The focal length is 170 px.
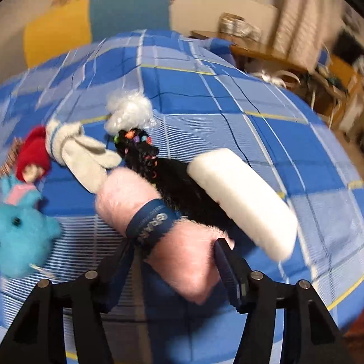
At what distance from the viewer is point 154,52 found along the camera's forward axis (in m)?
0.339

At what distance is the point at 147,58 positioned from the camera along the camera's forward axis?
316 millimetres

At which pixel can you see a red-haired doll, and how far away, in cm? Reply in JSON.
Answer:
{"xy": [33, 159], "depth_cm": 15.6}

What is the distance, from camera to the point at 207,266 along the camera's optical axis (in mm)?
99

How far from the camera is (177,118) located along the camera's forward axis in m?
0.238

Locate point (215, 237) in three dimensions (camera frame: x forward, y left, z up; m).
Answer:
(0.111, -0.023, -0.037)

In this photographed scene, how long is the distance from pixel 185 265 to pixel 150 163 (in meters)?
0.094

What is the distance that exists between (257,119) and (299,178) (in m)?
0.122

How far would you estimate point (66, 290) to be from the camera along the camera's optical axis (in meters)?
0.056

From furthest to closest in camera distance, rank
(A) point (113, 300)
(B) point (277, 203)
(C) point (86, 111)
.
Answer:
1. (C) point (86, 111)
2. (B) point (277, 203)
3. (A) point (113, 300)

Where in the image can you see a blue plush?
(18, 238)

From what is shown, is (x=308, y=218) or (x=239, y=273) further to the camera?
(x=308, y=218)

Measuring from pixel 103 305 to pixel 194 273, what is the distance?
0.191 ft

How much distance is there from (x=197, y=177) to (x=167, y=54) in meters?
0.397

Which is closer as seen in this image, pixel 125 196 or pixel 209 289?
pixel 209 289

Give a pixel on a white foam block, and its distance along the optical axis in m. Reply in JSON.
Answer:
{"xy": [244, 201], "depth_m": 0.108}

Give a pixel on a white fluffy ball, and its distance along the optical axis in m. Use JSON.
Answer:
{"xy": [130, 109], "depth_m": 0.199}

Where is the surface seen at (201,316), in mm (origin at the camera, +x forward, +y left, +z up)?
(107, -18, -107)

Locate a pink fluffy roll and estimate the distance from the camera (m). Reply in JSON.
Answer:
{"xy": [183, 266], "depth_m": 0.097}

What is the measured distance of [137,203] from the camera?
117 millimetres

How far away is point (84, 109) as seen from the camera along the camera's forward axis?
0.257m

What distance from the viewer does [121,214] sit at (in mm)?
116
